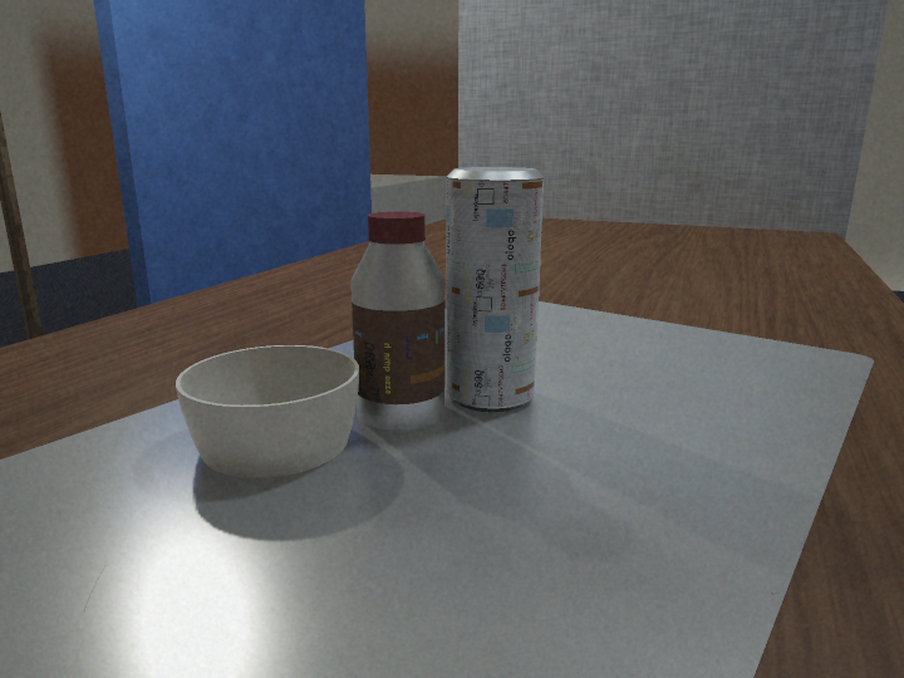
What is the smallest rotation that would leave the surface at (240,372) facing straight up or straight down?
82°
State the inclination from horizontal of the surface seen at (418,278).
61°
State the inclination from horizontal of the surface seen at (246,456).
76°
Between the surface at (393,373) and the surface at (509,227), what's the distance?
10 cm
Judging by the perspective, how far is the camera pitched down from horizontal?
17°
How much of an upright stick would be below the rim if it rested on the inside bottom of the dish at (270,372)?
3 cm
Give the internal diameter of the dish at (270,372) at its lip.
8 cm
